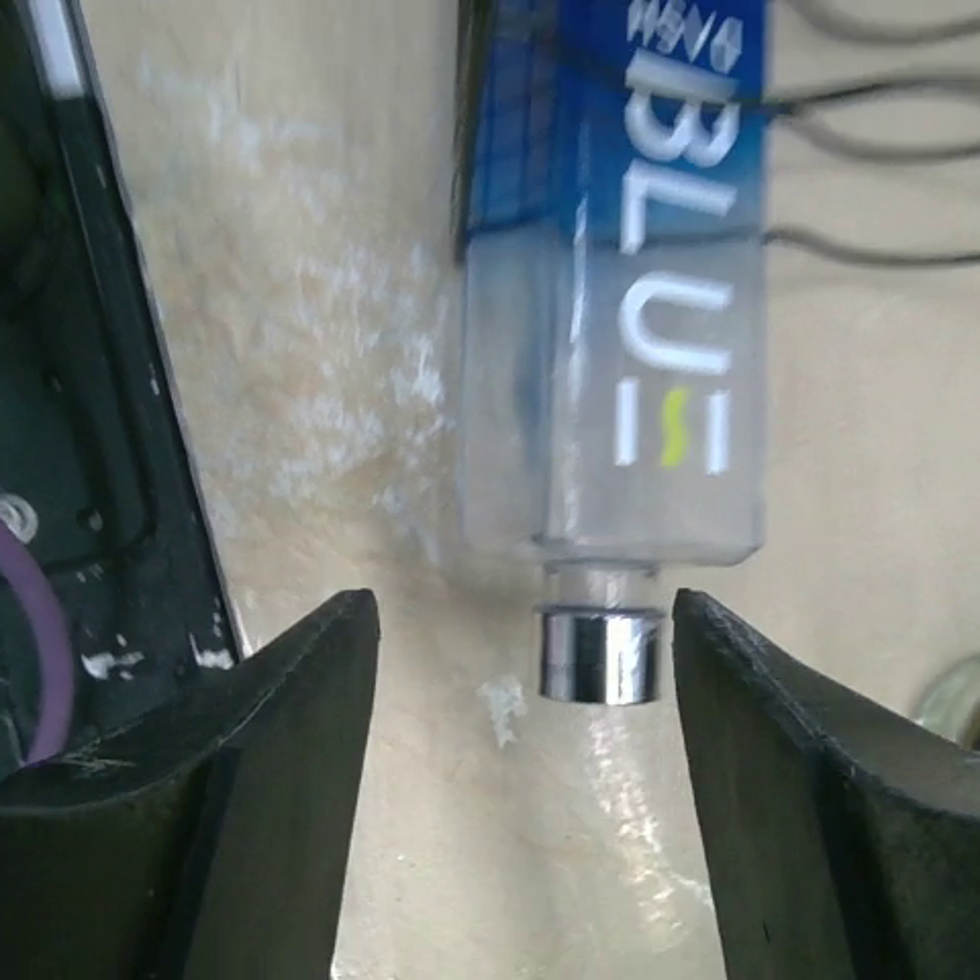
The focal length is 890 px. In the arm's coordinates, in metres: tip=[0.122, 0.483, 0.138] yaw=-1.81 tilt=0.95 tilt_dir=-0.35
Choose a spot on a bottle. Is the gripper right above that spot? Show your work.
Bottle: pixel (613, 372)
Going straight down, the gripper lands at: (464, 638)
Gap right in the image: about 0.027 m
Gap up in the image: about 0.060 m
Image right, in the arm's axes = (cos(yaw), sin(yaw)) = (cos(-1.81), sin(-1.81)) = (-0.237, -0.972)
Image up, in the arm's axes = (-sin(yaw), cos(yaw)) = (0.972, -0.237)
Move = gap right * image right + gap up * image up = 0.027 * (-0.237, -0.972) + 0.060 * (0.972, -0.237) = (0.052, -0.040) m
Goal = tip + move = (0.122, 0.483) + (0.052, -0.040) = (0.174, 0.443) m
Length of the move = sqrt(0.052^2 + (-0.040)^2) = 0.066 m
Lined up (within 0.02 m)? 0.066 >= 0.02, so no
